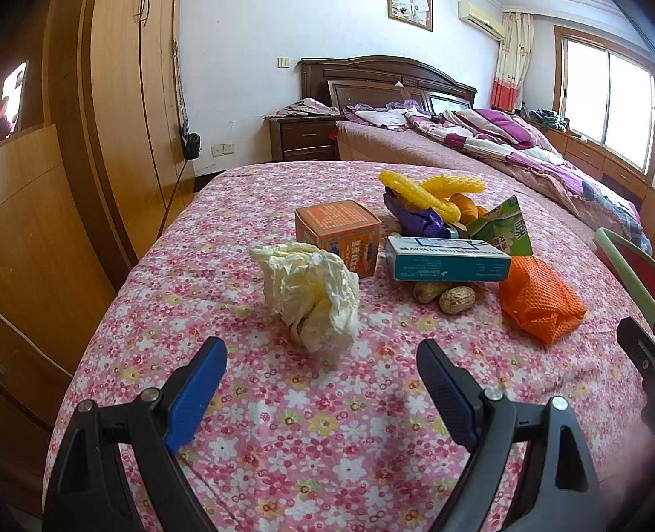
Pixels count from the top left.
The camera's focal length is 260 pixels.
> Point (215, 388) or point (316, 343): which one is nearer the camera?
Point (215, 388)
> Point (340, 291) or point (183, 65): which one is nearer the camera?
Point (340, 291)
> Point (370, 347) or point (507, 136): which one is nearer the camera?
Point (370, 347)
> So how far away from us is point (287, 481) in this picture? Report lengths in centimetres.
About 8.4 centimeters
